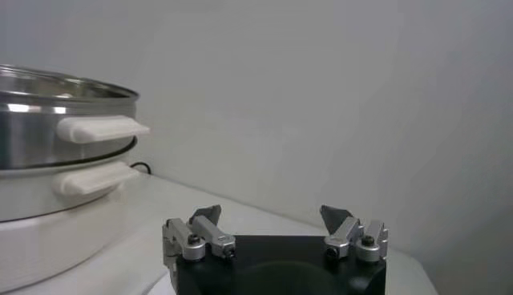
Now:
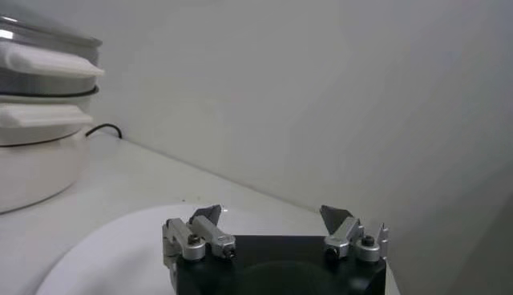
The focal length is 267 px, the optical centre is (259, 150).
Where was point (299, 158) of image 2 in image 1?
[329, 182]
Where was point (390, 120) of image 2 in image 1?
[419, 139]
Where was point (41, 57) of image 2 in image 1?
[97, 127]
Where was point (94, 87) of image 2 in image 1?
[134, 138]
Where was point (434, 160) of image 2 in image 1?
[468, 176]
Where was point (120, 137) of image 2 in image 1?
[149, 173]
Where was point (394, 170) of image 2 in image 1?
[427, 188]
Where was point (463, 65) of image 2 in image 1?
[490, 80]
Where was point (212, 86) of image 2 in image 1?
[237, 118]
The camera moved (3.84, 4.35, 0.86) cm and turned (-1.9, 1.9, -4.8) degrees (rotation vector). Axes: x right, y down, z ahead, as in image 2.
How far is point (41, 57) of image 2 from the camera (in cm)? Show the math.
In image 1: (97, 127)
Lens distortion: small
Corrected for the turn = (97, 127) rotated by (1.9, -1.9, 4.8) degrees = (87, 103)
Shift in x = 87 - 41 = 46 px
Pixels from centre = 87 - 259 = -172 px
Depth = (focal length * move right - pixels from centre * move ahead) / shift = (267 * 3.84 - (-172) * 0.86) / 46 = (1025.28 - (-147.92)) / 46 = 1173.2 / 46 = 25.5 cm
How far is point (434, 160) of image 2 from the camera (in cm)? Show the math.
In image 1: (468, 176)
Lens distortion: small
Corrected for the turn = (468, 176) rotated by (1.9, -1.9, 4.8) degrees = (451, 183)
Shift in y = 183 - 160 = 23 px
Pixels from centre = 183 - 150 = 33 px
Depth = (focal length * move down - pixels from centre * move ahead) / shift = (267 * 4.35 - 33 * 0.86) / 23 = (1161.45 - 28.38) / 23 = 1133.07 / 23 = 49.3 cm
